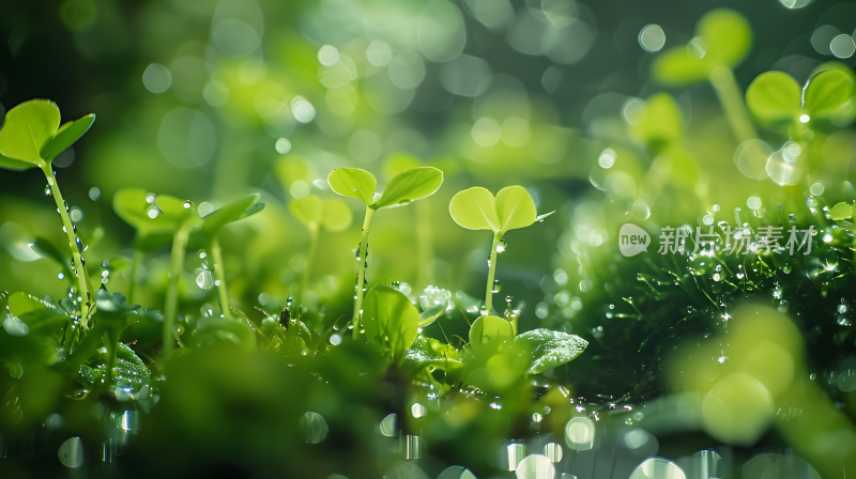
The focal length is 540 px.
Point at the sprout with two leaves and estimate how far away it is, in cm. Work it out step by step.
Pixel: (377, 201)
Endpoints: (355, 336), (402, 171)
Size in the image = √((402 − 355)² + (336 − 171)²) = 172 px
True size ≈ 2.8 cm
Distance = focal length × true size / size in the image = 540 × 2.8 / 172 = 8.8 cm
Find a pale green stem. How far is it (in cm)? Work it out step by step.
Pixel: (72, 245)
Endpoints: (48, 164), (87, 326)
Size in the image = √((87 − 48)² + (326 − 164)²) = 167 px
True size ≈ 2.9 cm
Distance = focal length × true size / size in the image = 540 × 2.9 / 167 = 9.4 cm
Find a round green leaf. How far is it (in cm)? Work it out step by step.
Pixel: (390, 320)
Endpoints: (378, 284), (402, 359)
Size in the image = √((402 − 378)² + (359 − 284)²) = 79 px
True size ≈ 1.3 cm
Distance = focal length × true size / size in the image = 540 × 1.3 / 79 = 8.9 cm
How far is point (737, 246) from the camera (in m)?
0.10
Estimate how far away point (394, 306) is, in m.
0.09
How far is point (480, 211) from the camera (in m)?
0.10
